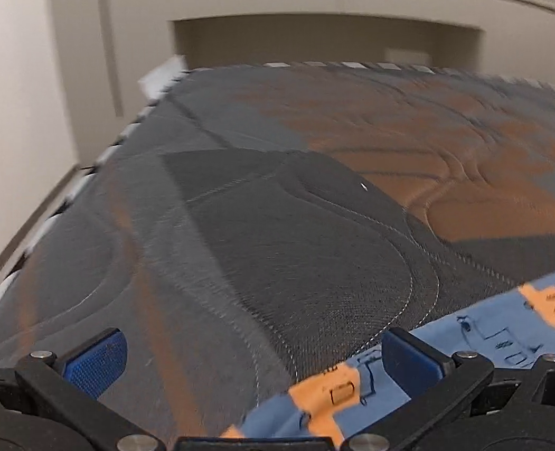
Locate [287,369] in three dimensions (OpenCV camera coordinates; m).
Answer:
(0.007, 0.095, 0.251)

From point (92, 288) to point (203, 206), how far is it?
6.13 inches

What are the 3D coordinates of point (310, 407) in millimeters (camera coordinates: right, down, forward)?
(21, 108, 218)

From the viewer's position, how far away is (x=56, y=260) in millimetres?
347

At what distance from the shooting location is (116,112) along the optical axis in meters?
1.63

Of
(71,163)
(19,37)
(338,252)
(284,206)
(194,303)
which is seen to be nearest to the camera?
(194,303)

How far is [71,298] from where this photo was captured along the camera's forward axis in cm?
30.1

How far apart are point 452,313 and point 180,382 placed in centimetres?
21.1

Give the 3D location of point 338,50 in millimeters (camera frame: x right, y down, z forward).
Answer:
(320, -902, 1896)

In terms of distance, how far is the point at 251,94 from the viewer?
81.5cm

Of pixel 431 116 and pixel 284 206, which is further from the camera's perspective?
pixel 431 116

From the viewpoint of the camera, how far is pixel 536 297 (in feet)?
0.96

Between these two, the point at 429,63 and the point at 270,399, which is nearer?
the point at 270,399

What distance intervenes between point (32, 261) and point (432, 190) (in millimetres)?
457

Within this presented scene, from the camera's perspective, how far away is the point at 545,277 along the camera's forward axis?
0.32 meters

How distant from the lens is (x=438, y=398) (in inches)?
3.05

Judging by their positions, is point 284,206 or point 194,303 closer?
point 194,303

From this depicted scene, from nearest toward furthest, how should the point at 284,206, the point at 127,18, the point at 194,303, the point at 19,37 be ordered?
the point at 194,303 → the point at 284,206 → the point at 19,37 → the point at 127,18

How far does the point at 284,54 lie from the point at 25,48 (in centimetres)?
123.3

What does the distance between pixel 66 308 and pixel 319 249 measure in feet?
0.75

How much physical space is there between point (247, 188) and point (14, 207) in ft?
3.97

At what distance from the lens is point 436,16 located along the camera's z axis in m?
1.45

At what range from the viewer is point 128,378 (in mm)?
238
